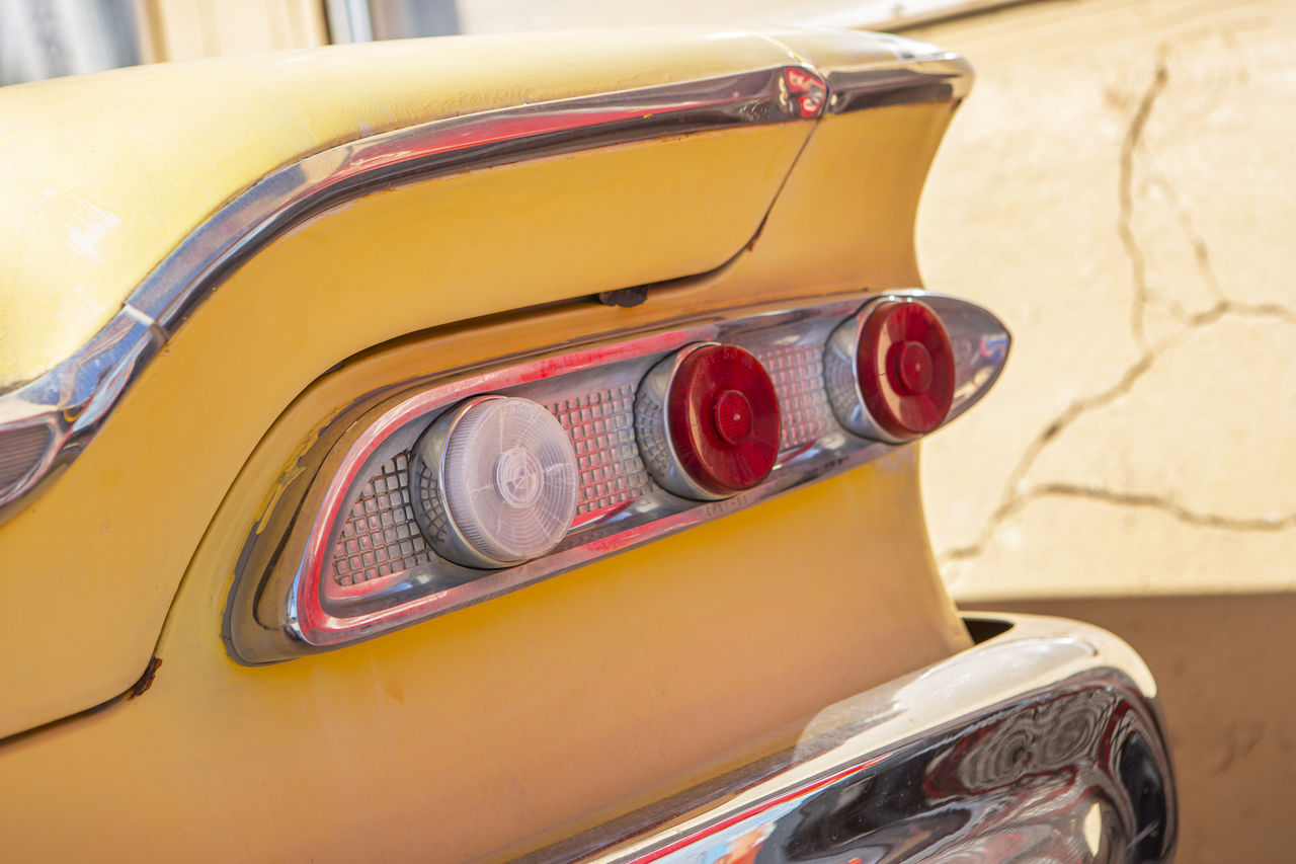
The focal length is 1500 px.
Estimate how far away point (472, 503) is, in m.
0.839
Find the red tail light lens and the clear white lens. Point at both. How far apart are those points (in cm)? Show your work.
Red tail light lens: pixel (708, 421), depth ≈ 94.1 cm
Clear white lens: pixel (502, 483), depth ≈ 84.7 cm
Difference in the image plane ≈ 12.5 cm
Depth difference = 94.1 - 84.7 = 9.4 cm
Straight-line distance = √(difference in the image plane² + depth difference²) = √(12.5² + 9.4²) = 15.6 cm
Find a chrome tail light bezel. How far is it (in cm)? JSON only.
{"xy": [601, 523], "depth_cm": 92.8}
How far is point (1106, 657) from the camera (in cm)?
106.3
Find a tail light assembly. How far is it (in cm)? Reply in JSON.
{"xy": [588, 460], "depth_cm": 92.2}
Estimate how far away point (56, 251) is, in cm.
76.2
